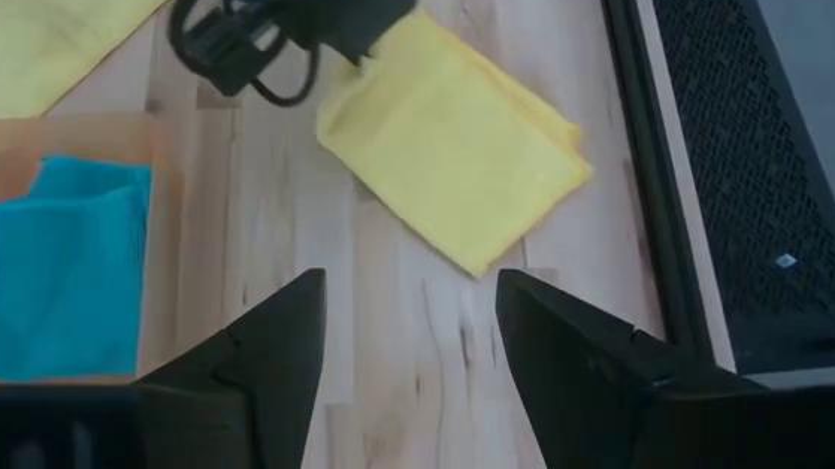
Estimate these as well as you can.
Suppose I mirror this picture across its horizontal axis. Would the cloth at pixel (38, 321) then appear on the left or right? left
Which side of the frame, left or right, holds the cloth at pixel (38, 321)? left
